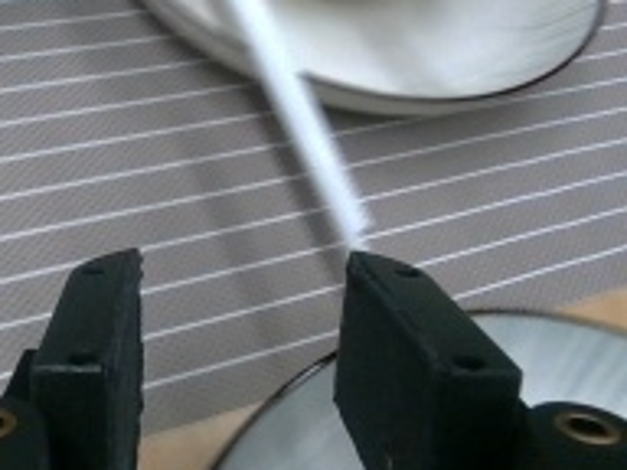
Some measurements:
Between the point at 579,376 and the point at 315,396, the one closer to the camera is the point at 315,396.
Along the camera's viewing axis, the point at 279,194 is 8.6 inches out.
The camera is separated from the point at 282,373 by 7.4 inches.
Seen from the camera, the point at 311,386 lies at a depth of 5.7 inches.
